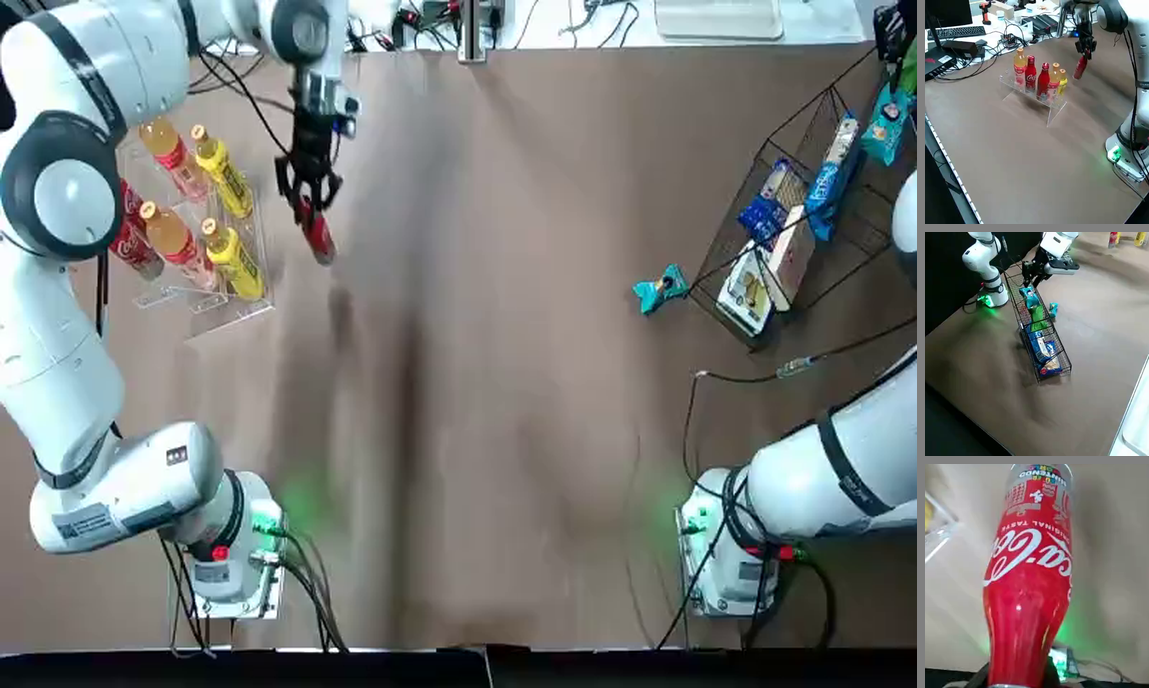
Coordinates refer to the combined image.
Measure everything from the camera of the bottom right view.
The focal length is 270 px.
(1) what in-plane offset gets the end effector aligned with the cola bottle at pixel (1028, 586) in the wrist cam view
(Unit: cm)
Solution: right 0.4 / up 5.1
